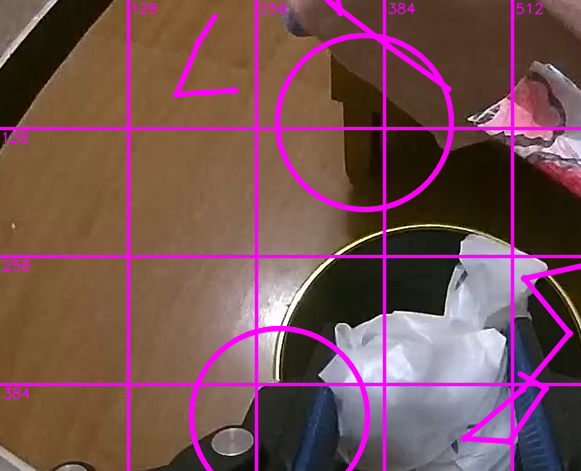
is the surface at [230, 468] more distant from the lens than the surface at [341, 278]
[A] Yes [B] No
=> B
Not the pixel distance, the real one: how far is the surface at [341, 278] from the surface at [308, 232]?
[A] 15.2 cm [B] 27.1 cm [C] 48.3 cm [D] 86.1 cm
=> B
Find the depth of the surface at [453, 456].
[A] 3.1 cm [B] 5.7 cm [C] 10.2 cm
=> C
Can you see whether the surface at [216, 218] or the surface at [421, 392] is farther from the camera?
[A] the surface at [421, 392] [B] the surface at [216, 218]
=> B
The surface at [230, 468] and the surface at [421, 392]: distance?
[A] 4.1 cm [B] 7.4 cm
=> A
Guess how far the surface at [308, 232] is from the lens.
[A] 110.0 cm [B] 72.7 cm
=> B
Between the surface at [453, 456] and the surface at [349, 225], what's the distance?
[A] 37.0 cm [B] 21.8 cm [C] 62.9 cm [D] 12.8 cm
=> C
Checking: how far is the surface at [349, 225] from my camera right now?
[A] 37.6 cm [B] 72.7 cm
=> B
